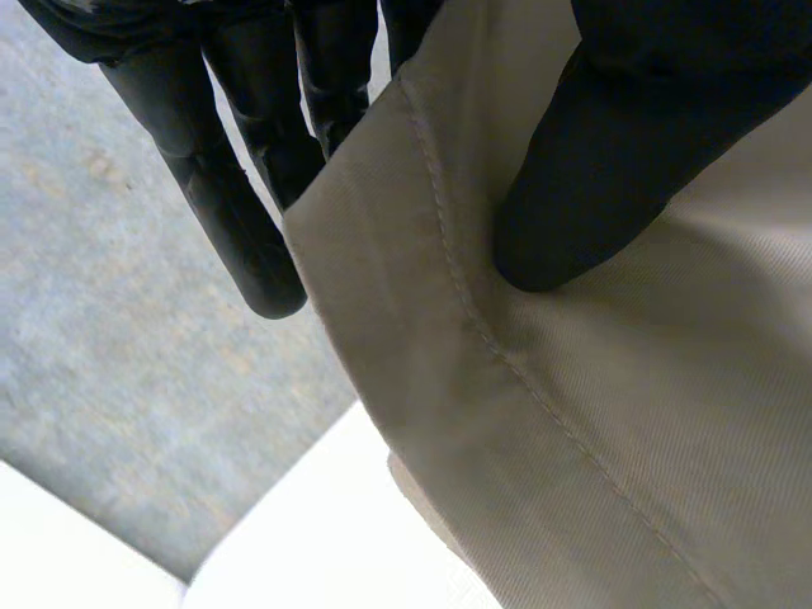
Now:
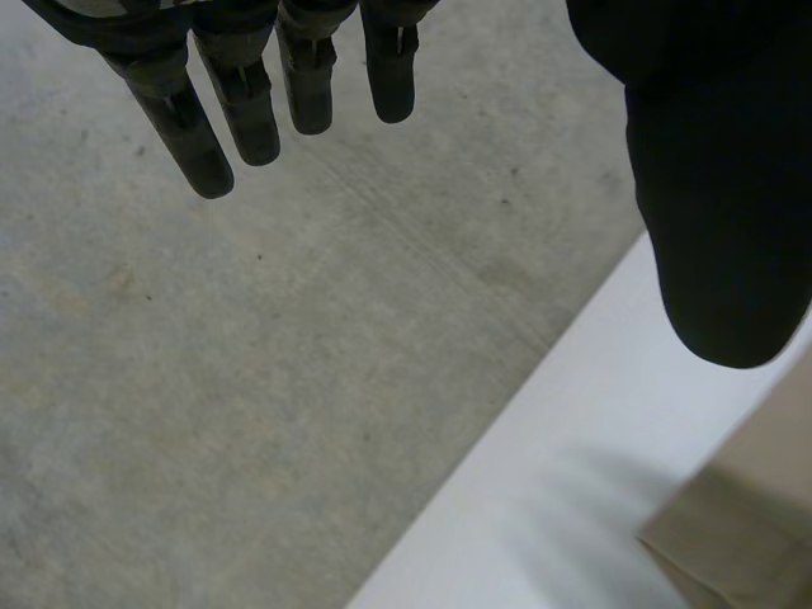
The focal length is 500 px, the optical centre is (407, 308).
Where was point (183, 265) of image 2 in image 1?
[162, 158]
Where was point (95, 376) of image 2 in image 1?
[78, 255]
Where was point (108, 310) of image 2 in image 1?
[88, 194]
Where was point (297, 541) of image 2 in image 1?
[261, 408]
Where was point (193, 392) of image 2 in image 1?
[171, 277]
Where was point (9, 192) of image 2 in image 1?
out of view
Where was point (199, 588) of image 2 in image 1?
[176, 441]
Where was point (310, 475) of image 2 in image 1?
[274, 355]
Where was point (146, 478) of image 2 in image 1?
[128, 349]
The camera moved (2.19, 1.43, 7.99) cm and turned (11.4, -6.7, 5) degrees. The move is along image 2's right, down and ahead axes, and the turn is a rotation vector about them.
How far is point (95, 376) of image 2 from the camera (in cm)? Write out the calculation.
Same point in image 1: (78, 255)
Lens distortion: small
Corrected for the turn = (78, 255) rotated by (-11.4, 6.7, -5) degrees = (156, 380)
Disparity in x = 156 - 95 = 61 px
Pixels from centre = 156 - 407 = -251 px
Depth = (focal length × move right - pixels from centre × move ahead) / disparity = (500 × 2.19 - (-251) × 7.99) / 61 = (1095 - (-2005.49)) / 61 = 3100.49 / 61 = 50.8 cm
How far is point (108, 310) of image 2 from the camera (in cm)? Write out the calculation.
Same point in image 1: (88, 194)
Lens distortion: small
Corrected for the turn = (88, 194) rotated by (-11.4, 6.7, -5) degrees = (166, 323)
Disparity in x = 166 - 108 = 58 px
Pixels from centre = 166 - 407 = -241 px
Depth = (focal length × move right - pixels from centre × move ahead) / disparity = (500 × 2.19 - (-241) × 7.99) / 58 = (1095 - (-1925.59)) / 58 = 3020.59 / 58 = 52.1 cm
